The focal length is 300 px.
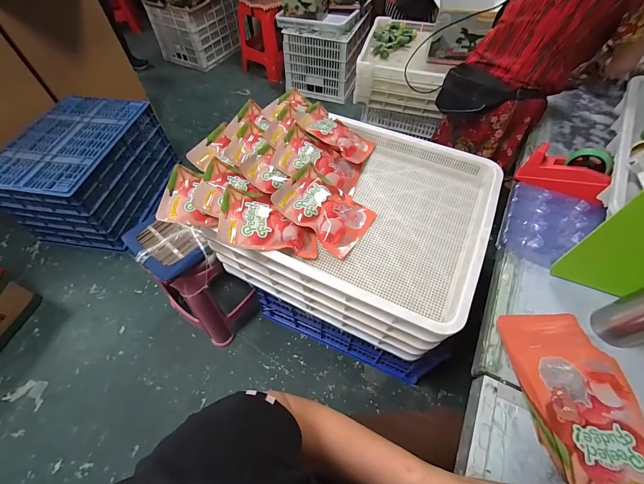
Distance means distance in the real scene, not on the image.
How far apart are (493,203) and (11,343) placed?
1805 millimetres

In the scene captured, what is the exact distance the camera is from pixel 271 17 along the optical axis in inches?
80.57

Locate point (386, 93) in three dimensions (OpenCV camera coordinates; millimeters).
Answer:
(295, -681, 1358)

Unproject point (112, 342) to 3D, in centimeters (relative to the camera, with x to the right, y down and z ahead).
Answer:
(-87.2, 41.5, 122.6)

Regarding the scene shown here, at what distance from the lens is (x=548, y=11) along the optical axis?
757 mm

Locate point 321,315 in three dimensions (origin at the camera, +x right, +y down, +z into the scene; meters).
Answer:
(-0.001, 0.200, 0.799)

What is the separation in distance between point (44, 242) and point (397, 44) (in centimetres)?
196.8

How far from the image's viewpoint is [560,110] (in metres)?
1.034

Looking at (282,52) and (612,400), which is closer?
(612,400)

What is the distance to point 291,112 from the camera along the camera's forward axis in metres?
0.798

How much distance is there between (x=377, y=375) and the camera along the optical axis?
45.81 inches

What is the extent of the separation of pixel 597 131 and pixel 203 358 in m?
1.609

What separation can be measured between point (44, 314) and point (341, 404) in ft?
4.319

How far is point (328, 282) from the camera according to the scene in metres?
0.628

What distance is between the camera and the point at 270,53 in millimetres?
2189

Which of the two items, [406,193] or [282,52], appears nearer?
[406,193]

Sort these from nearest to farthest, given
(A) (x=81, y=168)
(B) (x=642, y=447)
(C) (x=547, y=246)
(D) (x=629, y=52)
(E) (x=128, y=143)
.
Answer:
1. (B) (x=642, y=447)
2. (C) (x=547, y=246)
3. (D) (x=629, y=52)
4. (A) (x=81, y=168)
5. (E) (x=128, y=143)

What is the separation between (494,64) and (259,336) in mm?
1249

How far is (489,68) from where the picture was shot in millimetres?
891

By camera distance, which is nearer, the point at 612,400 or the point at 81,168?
the point at 612,400

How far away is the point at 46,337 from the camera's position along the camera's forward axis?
123.2 centimetres

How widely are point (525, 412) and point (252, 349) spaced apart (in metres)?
0.943

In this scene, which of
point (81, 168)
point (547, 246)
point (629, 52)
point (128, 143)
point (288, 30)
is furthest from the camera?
point (288, 30)
